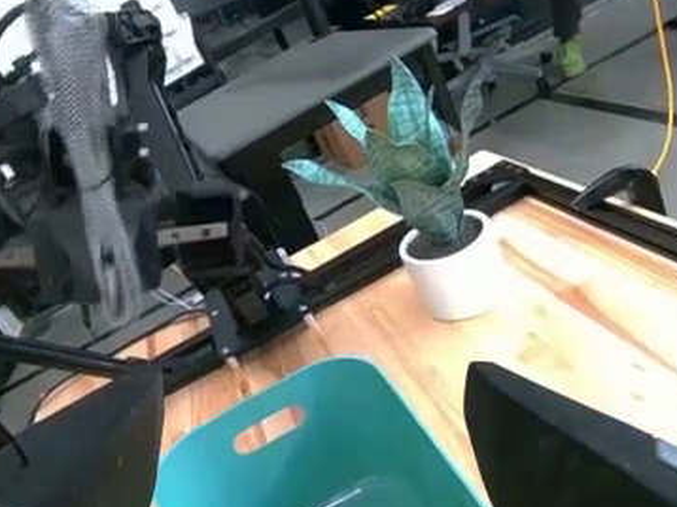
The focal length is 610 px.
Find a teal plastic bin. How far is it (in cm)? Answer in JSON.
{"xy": [354, 472], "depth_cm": 49.1}
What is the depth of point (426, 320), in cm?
64.5
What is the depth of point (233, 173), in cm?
106.0
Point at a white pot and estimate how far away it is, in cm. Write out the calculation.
Pixel: (454, 280)
Edges: (412, 284), (499, 253)
Span in pixels = √((499 − 412)² + (284 − 253)²) = 92 px
Real span ≈ 9.0 cm
Distance = focal length × real span / span in pixels = 610 × 9.0 / 92 = 59.7 cm
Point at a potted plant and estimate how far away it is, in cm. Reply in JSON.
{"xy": [413, 176], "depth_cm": 54.5}
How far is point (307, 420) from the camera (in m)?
0.475
